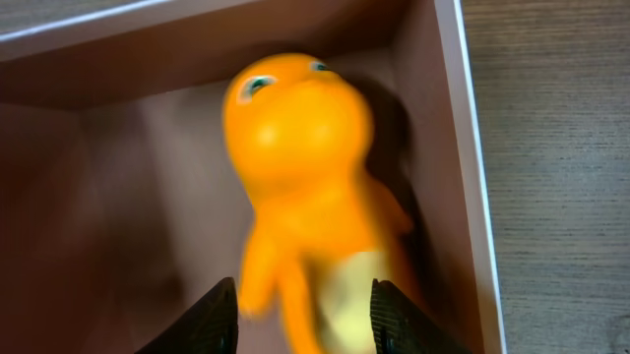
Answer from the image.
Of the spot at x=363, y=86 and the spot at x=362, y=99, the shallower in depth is the spot at x=362, y=99.
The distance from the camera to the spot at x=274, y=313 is 19.2 centimeters.
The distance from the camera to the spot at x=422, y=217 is 15.2 centimeters.
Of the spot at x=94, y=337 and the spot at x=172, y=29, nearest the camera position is the spot at x=172, y=29.
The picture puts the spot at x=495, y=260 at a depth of 18.1 centimeters.
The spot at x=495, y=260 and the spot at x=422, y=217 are 6.6 centimeters apart.
